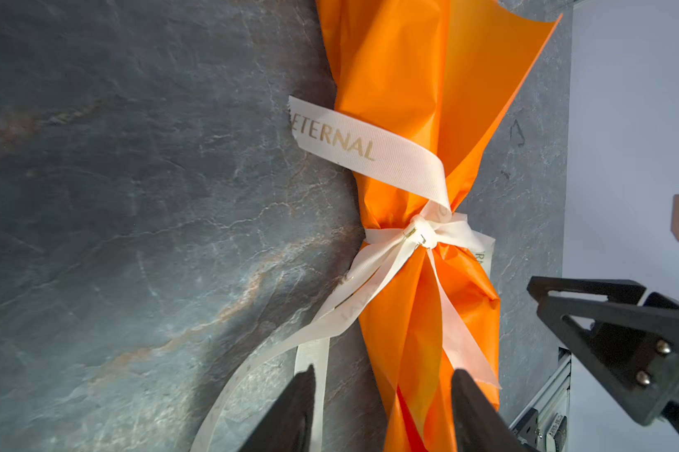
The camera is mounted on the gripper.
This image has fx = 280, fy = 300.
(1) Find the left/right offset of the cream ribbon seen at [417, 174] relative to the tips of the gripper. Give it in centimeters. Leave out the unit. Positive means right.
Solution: 2.4
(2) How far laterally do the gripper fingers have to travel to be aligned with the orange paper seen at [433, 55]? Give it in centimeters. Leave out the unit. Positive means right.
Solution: 3.1
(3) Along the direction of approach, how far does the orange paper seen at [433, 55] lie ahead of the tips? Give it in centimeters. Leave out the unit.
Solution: 10.1
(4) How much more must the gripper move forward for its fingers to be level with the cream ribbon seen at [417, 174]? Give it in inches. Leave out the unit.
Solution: 3.5
